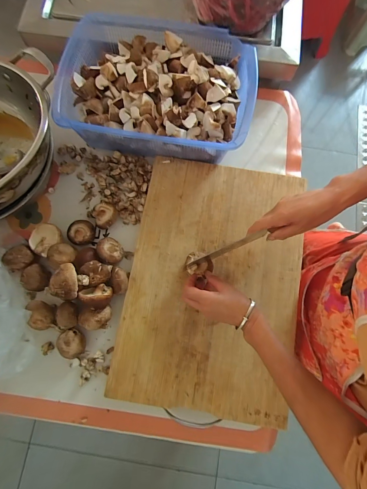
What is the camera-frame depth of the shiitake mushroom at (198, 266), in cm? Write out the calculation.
Opposite edges: (184, 264), (213, 264)
Real span parallel to the image plane ≈ 5.5 cm
Apparent span = 213 − 184 = 29 px
Focal length ≈ 270 px
Distance from the camera = focal length × real span ÷ apparent span = 270 × 5.5 ÷ 29 = 51.2 cm
